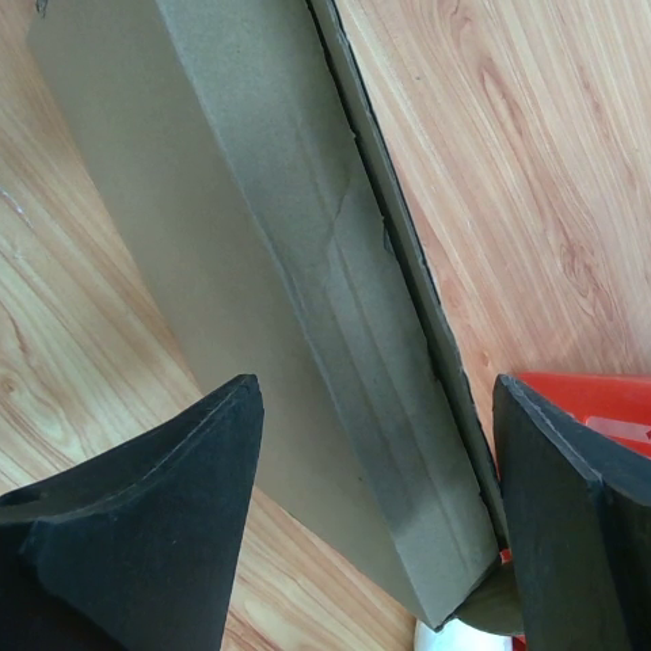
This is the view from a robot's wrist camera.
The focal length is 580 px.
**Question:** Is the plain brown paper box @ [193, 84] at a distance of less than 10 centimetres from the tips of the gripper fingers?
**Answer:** yes

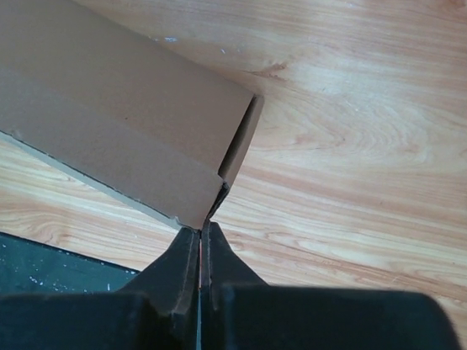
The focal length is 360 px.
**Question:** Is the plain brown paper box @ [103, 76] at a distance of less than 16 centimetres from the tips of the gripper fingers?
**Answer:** yes

